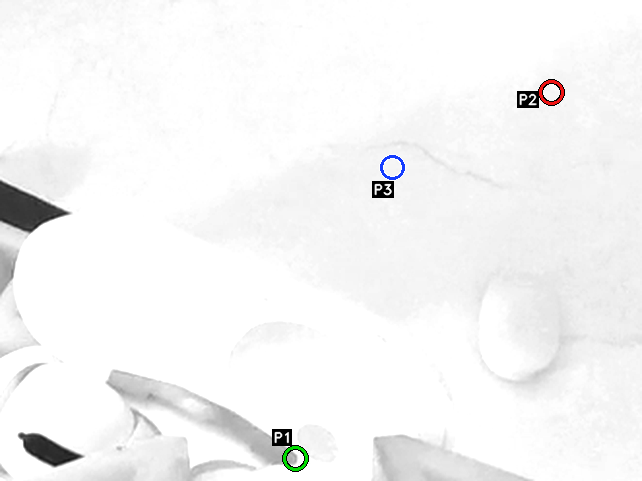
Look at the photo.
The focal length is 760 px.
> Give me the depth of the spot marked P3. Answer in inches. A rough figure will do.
20in
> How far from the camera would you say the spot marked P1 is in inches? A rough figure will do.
4in
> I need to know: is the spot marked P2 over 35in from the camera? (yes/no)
no
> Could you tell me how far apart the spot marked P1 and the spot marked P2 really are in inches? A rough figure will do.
18in
